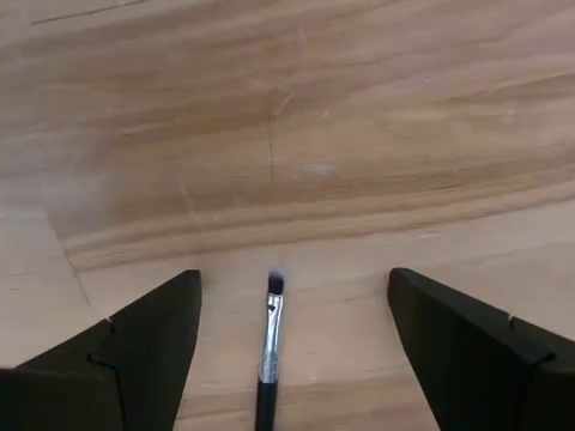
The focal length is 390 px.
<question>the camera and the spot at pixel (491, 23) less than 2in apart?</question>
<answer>Nope.</answer>
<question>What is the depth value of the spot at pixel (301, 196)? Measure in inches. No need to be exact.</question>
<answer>Roughly 4in.</answer>
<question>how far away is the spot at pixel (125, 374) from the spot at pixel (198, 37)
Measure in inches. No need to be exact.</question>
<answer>Roughly 3in.</answer>
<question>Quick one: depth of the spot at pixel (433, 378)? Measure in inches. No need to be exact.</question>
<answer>Roughly 3in.</answer>
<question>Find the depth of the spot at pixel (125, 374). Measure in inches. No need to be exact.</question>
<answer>Roughly 2in.</answer>
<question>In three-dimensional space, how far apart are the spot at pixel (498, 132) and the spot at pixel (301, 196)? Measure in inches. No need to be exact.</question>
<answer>Roughly 2in.</answer>
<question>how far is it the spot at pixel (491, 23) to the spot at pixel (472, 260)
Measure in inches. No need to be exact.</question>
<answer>Roughly 2in.</answer>
